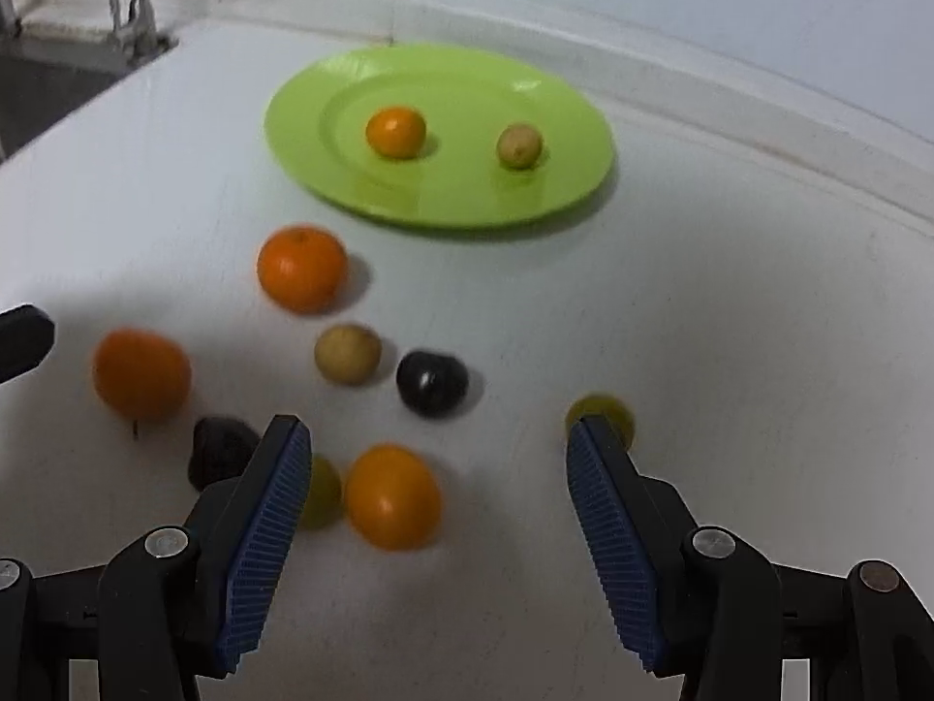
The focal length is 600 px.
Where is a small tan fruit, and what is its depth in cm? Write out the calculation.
Position in the image: (346, 354)
Edges: (314, 354), (381, 354)
Span in the image = 381 - 314 = 67 px
Real span ≈ 2.6 cm
Depth = focal length * real span / span in the image = 600 * 2.6 / 67 = 23.3 cm
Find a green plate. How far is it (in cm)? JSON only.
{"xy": [465, 91], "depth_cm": 41.8}
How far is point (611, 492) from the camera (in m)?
0.090
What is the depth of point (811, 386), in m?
0.256
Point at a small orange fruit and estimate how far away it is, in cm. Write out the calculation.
Position in the image: (303, 267)
Edges: (262, 247), (340, 287)
Span in the image = sqrt((340 - 262)^2 + (287 - 247)^2) = 88 px
Real span ≈ 3.9 cm
Depth = focal length * real span / span in the image = 600 * 3.9 / 88 = 26.6 cm
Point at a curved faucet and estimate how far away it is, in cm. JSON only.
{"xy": [141, 35], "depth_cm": 46.0}
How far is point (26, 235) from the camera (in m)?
0.283
